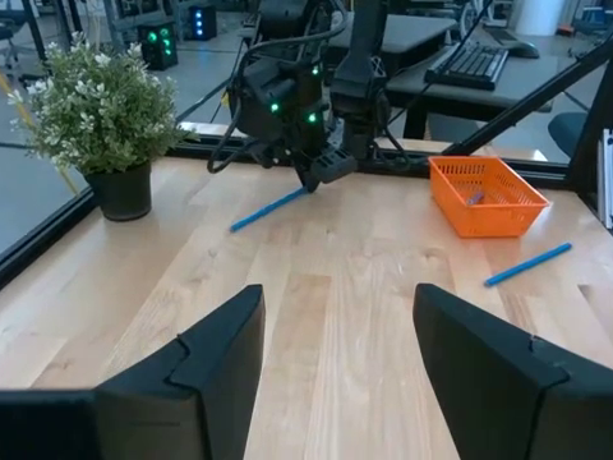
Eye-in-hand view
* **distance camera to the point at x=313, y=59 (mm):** 471
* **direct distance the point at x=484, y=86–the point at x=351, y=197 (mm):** 504
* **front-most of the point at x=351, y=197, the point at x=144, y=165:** point at x=144, y=165
